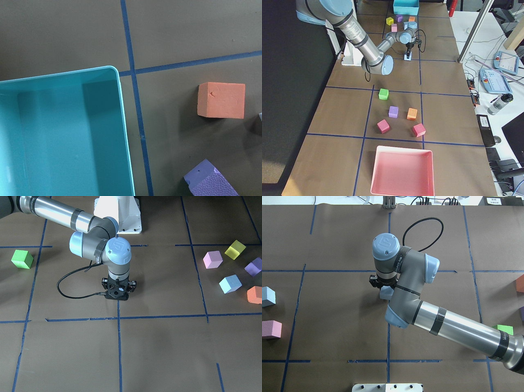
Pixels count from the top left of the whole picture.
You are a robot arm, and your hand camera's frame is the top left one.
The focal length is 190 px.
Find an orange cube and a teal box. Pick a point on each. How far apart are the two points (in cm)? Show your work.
Orange cube: pixel (221, 100), depth ≈ 32.5 cm
Teal box: pixel (61, 135), depth ≈ 39.7 cm
Difference across the image ≈ 30.7 cm
Depth difference = 39.7 − 32.5 = 7.2 cm
Distance = √(difference across the image² + depth difference²) = √(30.7² + 7.2²) = 31.5 cm
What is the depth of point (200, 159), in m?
0.385
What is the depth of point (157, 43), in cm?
38.7
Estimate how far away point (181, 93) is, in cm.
38.6
